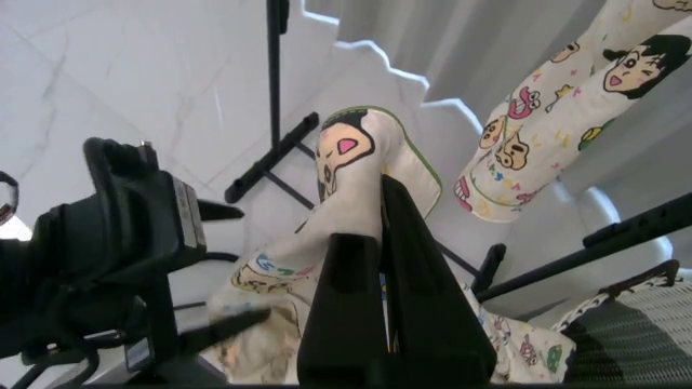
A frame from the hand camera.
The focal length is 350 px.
- how far is it pixel (29, 75) to pixel (424, 37)
a: 1277mm
b: 2312mm
c: 390mm
d: 706mm
- a
- Depth reading at pixel (311, 65)?
a: 1283mm
b: 2113mm
- a
- i need the depth for pixel (467, 117)
a: 608mm
b: 2671mm
c: 1275mm
- c
- What is the depth value of pixel (29, 75)?
a: 3089mm
b: 1084mm
c: 1830mm
- b
- How far away from the viewer does pixel (254, 232) sit?
a: 1688mm
b: 5184mm
c: 2959mm
d: 964mm
- d
